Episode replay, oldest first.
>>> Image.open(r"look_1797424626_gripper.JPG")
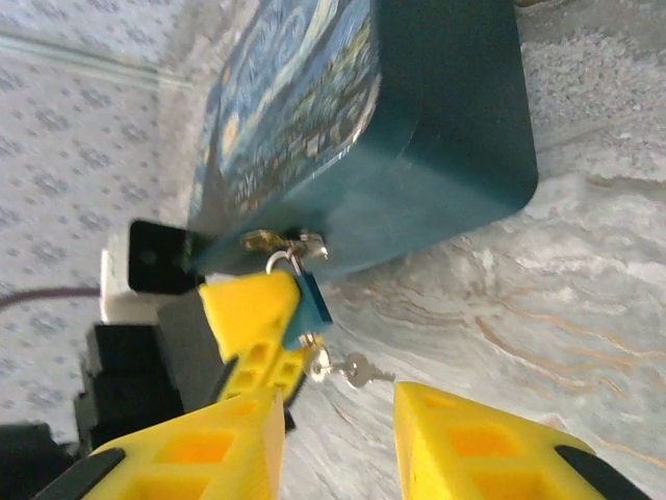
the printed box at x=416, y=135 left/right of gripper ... Right
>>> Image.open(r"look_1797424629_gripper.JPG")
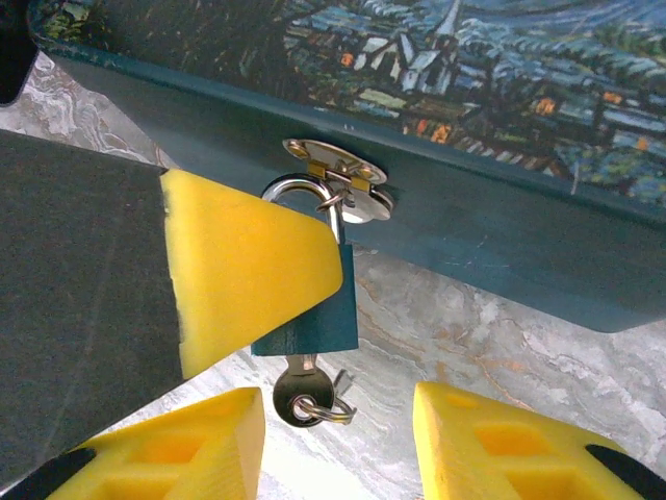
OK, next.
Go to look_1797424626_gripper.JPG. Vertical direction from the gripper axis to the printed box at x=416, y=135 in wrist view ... Up
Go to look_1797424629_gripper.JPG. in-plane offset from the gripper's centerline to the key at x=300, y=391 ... 1 cm to the left; 1 cm up
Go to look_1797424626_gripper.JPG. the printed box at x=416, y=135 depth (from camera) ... 11 cm
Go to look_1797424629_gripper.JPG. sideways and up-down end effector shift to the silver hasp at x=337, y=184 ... 0 cm to the left; 4 cm up
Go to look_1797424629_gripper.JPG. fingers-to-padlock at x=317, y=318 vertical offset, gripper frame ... 2 cm up
